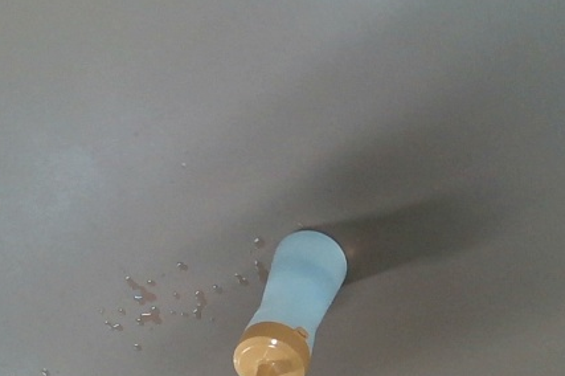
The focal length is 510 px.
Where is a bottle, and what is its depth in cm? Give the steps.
Position in the image: (273, 354)
Edges: (258, 311), (314, 334)
Apparent size = sqrt((314 - 258)^2 + (334 - 311)^2) = 61 px
Real size ≈ 4.7 cm
Distance = focal length * real size / apparent size = 510 * 4.7 / 61 = 39.3 cm
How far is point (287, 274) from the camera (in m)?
0.431
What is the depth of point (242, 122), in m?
0.449
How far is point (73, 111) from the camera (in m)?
0.486
